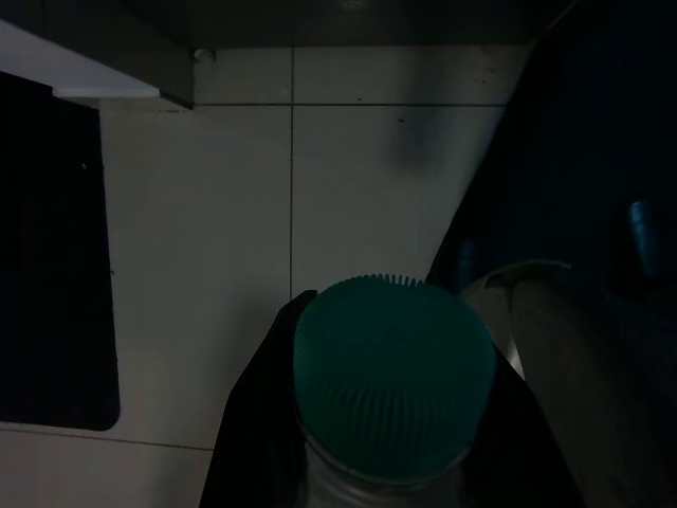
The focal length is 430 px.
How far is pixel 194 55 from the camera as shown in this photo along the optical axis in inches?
24.84

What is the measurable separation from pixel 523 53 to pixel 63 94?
62.7 cm

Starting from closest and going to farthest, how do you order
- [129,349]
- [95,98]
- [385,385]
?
[385,385], [95,98], [129,349]

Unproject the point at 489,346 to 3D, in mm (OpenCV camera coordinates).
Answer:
(23, 15, 70)

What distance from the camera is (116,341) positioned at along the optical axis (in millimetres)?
744

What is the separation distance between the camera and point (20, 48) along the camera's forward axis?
39.7 centimetres

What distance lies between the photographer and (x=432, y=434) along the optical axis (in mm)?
61

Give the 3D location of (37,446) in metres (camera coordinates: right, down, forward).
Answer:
(-0.587, 0.368, 0.803)

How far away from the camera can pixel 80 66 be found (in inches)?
17.69

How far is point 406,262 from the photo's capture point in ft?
2.150

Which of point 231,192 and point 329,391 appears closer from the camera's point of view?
point 329,391

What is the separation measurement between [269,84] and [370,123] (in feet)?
0.530

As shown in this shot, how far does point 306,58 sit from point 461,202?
1.010ft

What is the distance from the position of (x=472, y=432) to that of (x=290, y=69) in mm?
640

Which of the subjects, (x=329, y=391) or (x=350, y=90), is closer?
(x=329, y=391)

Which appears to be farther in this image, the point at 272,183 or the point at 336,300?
the point at 272,183

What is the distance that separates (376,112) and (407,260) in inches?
8.82

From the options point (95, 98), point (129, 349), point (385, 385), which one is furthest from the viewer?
point (129, 349)

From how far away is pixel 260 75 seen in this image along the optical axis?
629mm

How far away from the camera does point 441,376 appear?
0.064m

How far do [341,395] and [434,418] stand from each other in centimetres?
1.4

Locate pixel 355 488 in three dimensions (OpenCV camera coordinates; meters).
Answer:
(0.002, 0.039, 0.069)

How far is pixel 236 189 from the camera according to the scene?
2.183 ft
